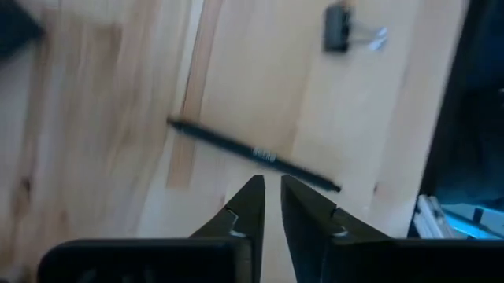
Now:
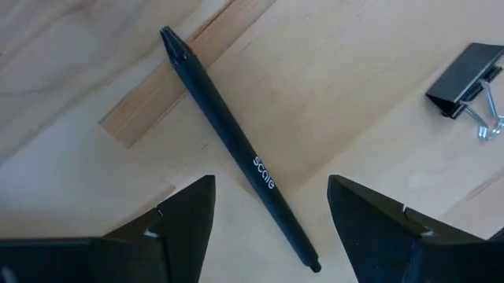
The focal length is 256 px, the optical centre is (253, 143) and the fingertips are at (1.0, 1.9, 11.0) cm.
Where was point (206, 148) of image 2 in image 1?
[225, 162]
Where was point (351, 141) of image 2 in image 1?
[300, 104]
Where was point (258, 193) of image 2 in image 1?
[271, 166]
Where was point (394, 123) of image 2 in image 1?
[318, 77]
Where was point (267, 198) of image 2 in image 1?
[278, 165]
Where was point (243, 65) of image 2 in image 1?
[216, 105]
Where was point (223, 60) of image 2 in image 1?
[203, 110]
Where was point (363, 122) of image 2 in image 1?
[299, 90]
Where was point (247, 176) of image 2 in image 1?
[258, 162]
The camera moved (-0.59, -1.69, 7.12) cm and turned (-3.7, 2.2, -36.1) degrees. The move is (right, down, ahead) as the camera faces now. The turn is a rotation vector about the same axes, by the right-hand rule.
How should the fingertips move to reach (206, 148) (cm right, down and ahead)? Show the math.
In image 1: (225, 162)
Lens distortion: small
Without the rotation = (225, 162) rotated by (3.7, -2.2, 36.1) degrees = (215, 123)
Disparity in y = 123 - 148 = -25 px
Pixels from centre = 123 - 143 = -20 px
Depth = (focal length * move down - pixels from centre * move ahead) / disparity = (256 * (-1.69) - (-20) * 7.12) / (-25) = (-432.64 - (-142.4)) / (-25) = -290.24 / (-25) = 11.6 cm
Right of the camera = (x - centre x) * depth / focal length = (206 - 253) * 11.6 / 256 = -2.1 cm
Down from the camera = (y - centre y) * depth / focal length = (148 - 143) * 11.6 / 256 = 0.2 cm
From the fingertips = (right, down, depth) - fingertips = (-2.1, 0.2, 11.6) - (1.0, 1.9, 11.0) = (-3.1, -1.7, 0.6) cm
If I closed now, would that point be between the fingertips? maybe
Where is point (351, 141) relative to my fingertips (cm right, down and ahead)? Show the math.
In image 1: (300, 104)
Lens distortion: small
Without the rotation = (300, 104) rotated by (3.7, -2.2, 36.1) degrees = (310, 121)
Disparity in x = 310 - 351 = -41 px
Pixels from centre = 310 - 253 = 57 px
Depth = (focal length * move right - pixels from centre * move ahead) / disparity = (256 * (-0.59) - 57 * 7.12) / (-41) = (-151.04 - 405.84) / (-41) = -556.88 / (-41) = 13.6 cm
Right of the camera = (x - centre x) * depth / focal length = (351 - 253) * 13.6 / 256 = 5.2 cm
Down from the camera = (y - centre y) * depth / focal length = (141 - 143) * 13.6 / 256 = -0.1 cm
From the fingertips = (right, down, depth) - fingertips = (5.2, -0.1, 13.6) - (1.0, 1.9, 11.0) = (4.2, -2.0, 2.6) cm
If I closed now, would that point be between the fingertips? no
